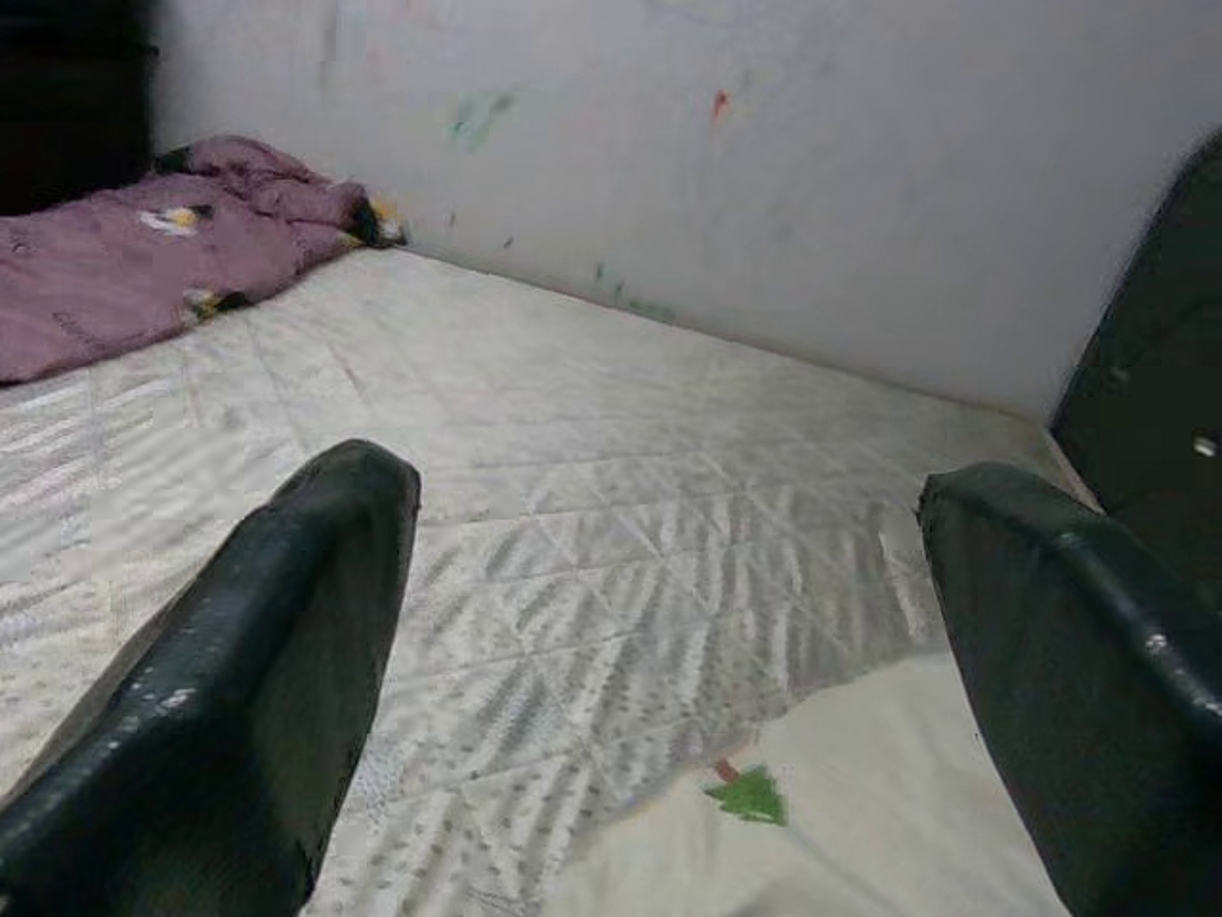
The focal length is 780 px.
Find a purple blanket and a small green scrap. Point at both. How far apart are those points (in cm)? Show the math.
Purple blanket: at (111, 272), depth ≈ 107.9 cm
Small green scrap: at (749, 797), depth ≈ 41.1 cm
Difference in the image plane ≈ 87.9 cm
Depth difference = 107.9 - 41.1 = 66.8 cm
Straight-line distance = √(difference in the image plane² + depth difference²) = √(87.9² + 66.8²) = 110.4 cm
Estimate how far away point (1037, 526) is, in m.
0.078
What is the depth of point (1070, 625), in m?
0.071
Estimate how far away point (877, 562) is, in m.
0.861
